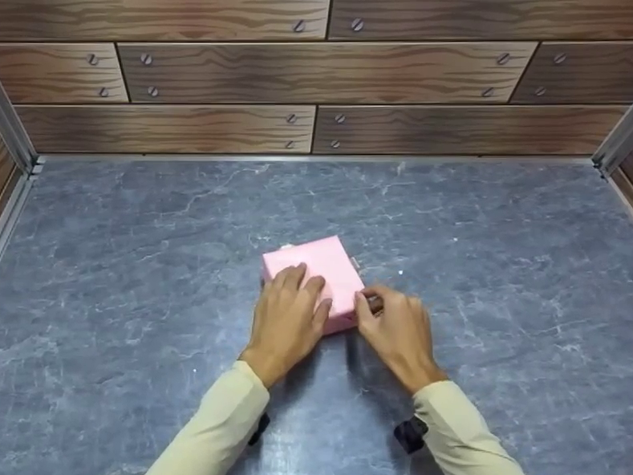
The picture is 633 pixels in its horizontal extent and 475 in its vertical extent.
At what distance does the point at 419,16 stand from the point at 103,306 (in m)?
0.674

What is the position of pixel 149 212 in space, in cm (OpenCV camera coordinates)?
(-30.2, -4.4, 75.5)

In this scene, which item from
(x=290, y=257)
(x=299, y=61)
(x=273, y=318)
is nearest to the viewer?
(x=273, y=318)

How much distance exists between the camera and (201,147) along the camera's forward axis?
0.879 metres

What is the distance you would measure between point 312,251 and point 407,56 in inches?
14.91

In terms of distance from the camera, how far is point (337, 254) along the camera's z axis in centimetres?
66.4

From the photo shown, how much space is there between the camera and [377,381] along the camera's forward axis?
2.067ft

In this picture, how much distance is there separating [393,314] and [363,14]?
0.467 m

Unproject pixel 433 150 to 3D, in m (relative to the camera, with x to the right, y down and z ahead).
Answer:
(0.234, -0.179, 0.929)

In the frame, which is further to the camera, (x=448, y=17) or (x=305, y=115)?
(x=305, y=115)

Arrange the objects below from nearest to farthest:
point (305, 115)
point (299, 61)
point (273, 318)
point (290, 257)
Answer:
point (273, 318)
point (290, 257)
point (299, 61)
point (305, 115)

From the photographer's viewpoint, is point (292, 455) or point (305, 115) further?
point (305, 115)

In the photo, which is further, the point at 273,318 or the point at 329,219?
the point at 329,219

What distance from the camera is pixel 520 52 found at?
0.780 meters

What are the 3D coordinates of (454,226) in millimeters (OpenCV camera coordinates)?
(237, -20, 813)

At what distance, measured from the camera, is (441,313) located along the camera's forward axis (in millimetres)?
708

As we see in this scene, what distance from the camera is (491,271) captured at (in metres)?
0.766

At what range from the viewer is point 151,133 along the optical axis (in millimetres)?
829

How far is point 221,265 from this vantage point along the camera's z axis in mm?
707

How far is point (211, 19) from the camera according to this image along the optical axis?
0.666m

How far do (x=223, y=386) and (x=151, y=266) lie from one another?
0.306 meters

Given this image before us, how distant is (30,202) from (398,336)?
2.249 feet

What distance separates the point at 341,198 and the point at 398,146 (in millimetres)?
187
